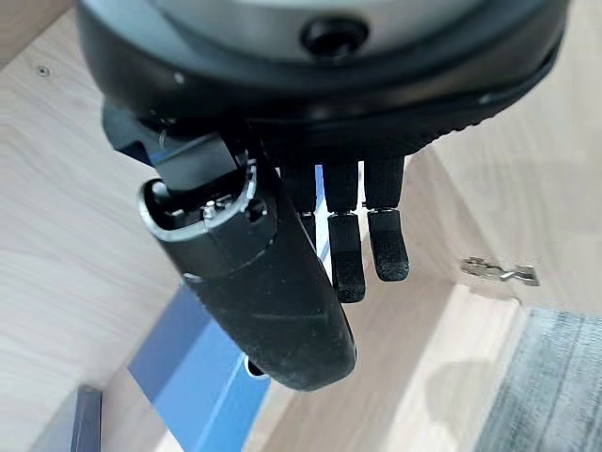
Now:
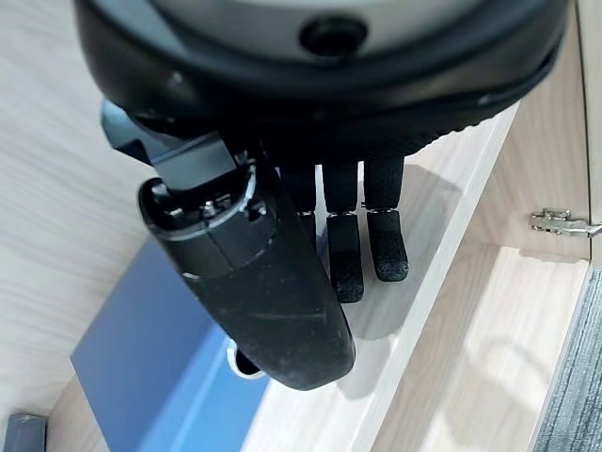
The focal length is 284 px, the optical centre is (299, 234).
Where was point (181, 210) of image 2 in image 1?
on the gripper
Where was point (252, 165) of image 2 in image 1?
on the gripper
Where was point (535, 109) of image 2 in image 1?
[429, 196]
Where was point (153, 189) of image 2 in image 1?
on the gripper
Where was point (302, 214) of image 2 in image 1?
on the gripper
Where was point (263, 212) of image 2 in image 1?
on the gripper
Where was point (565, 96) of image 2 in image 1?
[443, 191]
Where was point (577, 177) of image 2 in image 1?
[475, 238]
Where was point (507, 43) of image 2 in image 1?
on the gripper
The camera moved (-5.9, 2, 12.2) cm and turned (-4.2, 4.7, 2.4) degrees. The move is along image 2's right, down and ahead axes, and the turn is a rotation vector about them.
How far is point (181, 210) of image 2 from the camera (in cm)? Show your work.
Match in image 1: it moves with the camera, so can't triangulate
Estimated depth ≈ 5.9 cm
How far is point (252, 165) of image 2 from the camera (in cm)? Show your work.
Match in image 1: it moves with the camera, so can't triangulate
Estimated depth ≈ 5.8 cm
